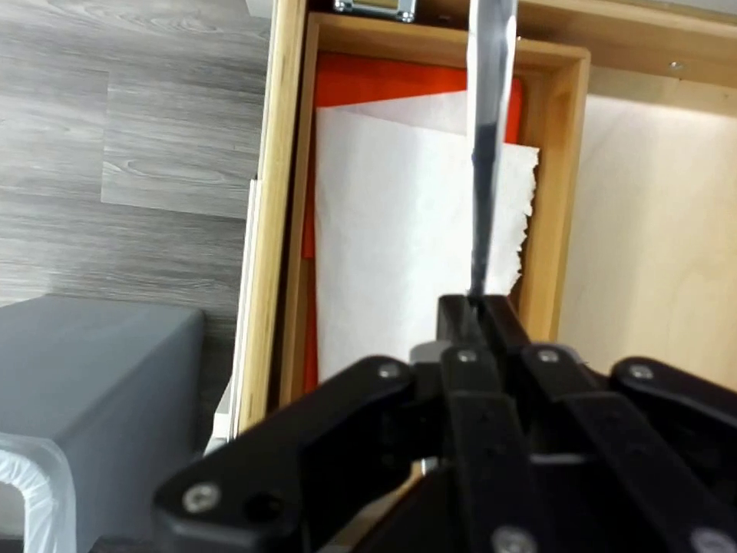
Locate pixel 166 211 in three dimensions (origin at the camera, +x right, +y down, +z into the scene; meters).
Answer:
(-0.370, -0.119, 1.036)

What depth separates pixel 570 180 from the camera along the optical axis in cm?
31.1

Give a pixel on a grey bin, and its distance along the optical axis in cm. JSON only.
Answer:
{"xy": [49, 368], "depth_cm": 58.8}

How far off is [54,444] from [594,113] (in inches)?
17.56

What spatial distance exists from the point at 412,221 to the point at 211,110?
0.790m

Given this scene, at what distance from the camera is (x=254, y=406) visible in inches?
11.41

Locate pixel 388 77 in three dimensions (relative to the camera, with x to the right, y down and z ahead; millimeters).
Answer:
(12, -120, 340)

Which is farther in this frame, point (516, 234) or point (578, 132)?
point (516, 234)

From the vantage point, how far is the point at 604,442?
0.300 feet

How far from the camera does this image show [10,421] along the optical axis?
1.417 feet

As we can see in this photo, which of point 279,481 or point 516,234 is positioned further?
point 516,234

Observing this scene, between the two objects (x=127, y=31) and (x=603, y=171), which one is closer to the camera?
(x=603, y=171)

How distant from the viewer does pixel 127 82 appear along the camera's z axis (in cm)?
100.2

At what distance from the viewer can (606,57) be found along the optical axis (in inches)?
13.77

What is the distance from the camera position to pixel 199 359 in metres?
1.055

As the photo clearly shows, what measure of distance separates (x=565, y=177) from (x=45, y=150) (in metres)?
0.980

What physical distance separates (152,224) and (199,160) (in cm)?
14.5

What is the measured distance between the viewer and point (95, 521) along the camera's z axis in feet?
1.625
